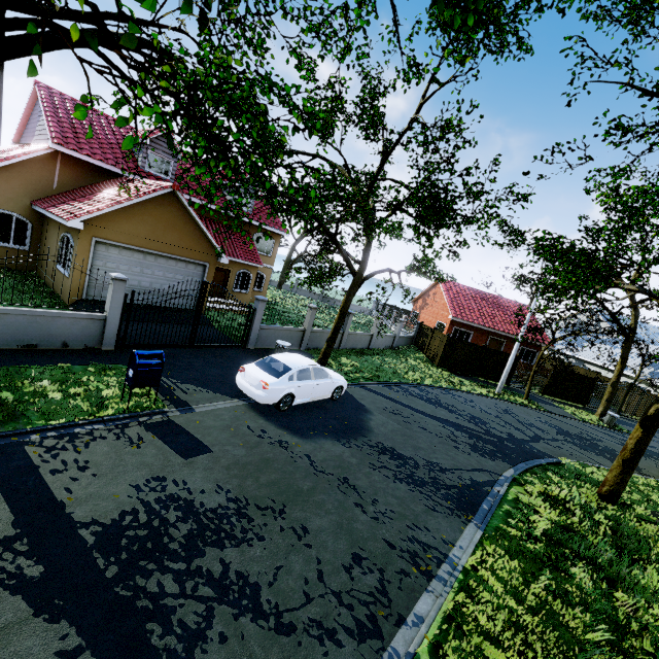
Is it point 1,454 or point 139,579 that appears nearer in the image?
point 139,579

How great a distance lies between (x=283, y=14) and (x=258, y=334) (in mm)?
11323

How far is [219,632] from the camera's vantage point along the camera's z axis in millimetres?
4070

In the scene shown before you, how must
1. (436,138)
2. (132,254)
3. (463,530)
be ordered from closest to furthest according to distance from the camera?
(463,530) → (436,138) → (132,254)

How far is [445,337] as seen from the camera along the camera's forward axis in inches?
969

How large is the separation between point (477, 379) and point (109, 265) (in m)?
24.0

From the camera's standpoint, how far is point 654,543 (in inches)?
343

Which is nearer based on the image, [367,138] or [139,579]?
[139,579]

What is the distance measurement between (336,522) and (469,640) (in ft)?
8.62

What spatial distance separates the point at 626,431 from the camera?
22500mm

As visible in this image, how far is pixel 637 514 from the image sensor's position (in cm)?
1070

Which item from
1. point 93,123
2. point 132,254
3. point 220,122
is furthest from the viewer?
point 93,123

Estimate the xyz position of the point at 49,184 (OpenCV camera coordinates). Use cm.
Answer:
(-1367, -707, 1611)

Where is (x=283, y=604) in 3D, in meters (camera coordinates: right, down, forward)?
(-0.64, 3.87, 4.62)

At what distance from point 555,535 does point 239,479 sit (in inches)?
298

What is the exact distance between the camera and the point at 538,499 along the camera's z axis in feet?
30.9

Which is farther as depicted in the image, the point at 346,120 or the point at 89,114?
the point at 89,114

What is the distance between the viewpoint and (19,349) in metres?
9.10

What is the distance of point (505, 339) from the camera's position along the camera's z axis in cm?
3077

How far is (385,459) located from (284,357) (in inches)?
178

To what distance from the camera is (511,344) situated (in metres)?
30.9

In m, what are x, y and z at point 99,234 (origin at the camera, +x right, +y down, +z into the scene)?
(-9.26, -3.83, 13.26)

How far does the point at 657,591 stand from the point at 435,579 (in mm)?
5226
